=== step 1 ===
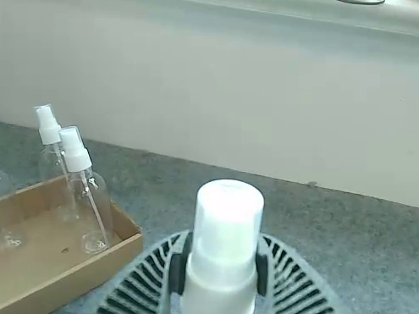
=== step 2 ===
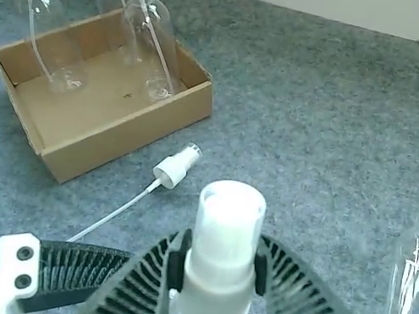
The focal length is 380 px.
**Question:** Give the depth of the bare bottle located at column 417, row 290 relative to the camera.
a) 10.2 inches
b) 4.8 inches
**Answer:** a

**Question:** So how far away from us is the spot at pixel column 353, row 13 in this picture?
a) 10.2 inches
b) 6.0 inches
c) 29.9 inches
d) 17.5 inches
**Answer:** d

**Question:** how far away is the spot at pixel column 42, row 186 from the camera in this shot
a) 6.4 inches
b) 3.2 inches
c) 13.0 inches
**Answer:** c

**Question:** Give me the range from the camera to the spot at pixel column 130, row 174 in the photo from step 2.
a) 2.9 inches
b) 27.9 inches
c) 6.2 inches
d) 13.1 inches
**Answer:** d

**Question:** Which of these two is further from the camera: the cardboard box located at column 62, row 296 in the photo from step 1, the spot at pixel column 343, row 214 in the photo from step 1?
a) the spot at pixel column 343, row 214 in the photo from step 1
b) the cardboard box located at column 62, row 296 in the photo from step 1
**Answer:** a

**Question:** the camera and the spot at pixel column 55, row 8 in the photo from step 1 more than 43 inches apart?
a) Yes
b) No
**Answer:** b

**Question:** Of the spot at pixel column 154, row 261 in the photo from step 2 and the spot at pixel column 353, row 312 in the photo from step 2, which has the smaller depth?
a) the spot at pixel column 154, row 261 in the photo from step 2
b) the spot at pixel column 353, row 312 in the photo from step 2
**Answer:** a

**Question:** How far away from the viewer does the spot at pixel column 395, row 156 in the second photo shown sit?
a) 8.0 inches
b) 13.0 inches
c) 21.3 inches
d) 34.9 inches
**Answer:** b

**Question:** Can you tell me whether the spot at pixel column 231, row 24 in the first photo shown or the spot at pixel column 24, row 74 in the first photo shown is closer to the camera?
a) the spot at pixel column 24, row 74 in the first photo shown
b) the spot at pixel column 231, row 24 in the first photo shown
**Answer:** b

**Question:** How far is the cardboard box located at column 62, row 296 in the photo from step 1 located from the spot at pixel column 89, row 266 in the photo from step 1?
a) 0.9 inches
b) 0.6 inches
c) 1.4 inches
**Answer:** c

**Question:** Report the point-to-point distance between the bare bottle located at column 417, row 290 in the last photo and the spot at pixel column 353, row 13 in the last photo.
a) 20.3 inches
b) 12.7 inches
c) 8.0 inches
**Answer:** b

